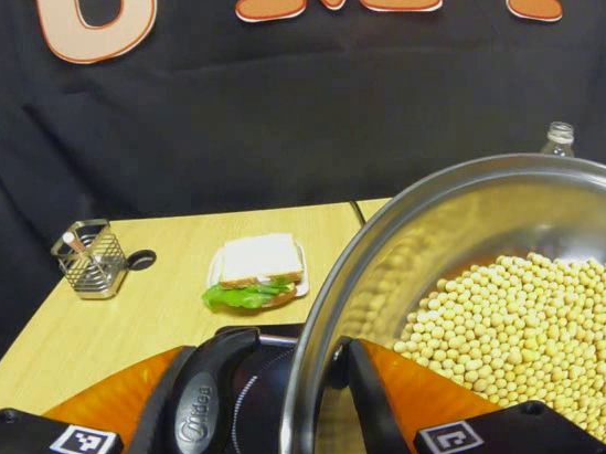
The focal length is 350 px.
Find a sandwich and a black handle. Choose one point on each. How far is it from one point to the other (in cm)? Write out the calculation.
Sandwich: pixel (258, 265), depth ≈ 44.9 cm
Black handle: pixel (200, 412), depth ≈ 8.6 cm
Gap in the image plane ≈ 4.0 cm
Depth gap = 44.9 − 8.6 = 36.3 cm
Straight-line distance = √(gap in the image plane² + depth gap²) = √(4.0² + 36.3²) = 36.5 cm
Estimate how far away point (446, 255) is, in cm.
19.1
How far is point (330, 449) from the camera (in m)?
0.09
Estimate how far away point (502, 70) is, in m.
0.51
